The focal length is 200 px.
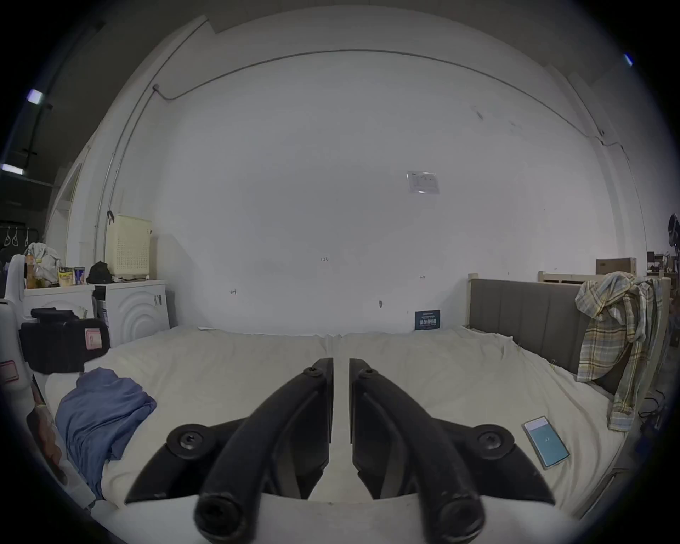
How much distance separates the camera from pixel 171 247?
4.256 feet

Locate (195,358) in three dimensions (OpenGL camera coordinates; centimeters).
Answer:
(-63.4, -37.9, -68.3)

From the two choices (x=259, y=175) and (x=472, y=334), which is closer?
(x=472, y=334)

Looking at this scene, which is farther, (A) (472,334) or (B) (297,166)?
(B) (297,166)

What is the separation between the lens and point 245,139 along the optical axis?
127.2 centimetres

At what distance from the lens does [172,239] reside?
1298mm

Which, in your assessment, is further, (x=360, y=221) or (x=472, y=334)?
(x=360, y=221)

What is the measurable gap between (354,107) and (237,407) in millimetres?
1870

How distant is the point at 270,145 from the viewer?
1259 mm

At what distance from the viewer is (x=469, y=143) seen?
115.4cm

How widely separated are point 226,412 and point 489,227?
1.716 meters

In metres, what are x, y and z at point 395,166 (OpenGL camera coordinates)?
(0.373, 0.708, -1.202)

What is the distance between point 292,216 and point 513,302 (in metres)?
1.319

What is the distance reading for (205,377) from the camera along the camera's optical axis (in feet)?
1.830

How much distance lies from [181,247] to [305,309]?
1143mm

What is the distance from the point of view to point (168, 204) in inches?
51.36

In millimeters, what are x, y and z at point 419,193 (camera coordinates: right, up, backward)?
(520, 514, -1194)

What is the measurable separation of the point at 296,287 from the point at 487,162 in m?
1.716

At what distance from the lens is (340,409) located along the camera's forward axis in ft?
1.506

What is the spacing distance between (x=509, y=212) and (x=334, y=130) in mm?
1453

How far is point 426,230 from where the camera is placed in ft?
3.915
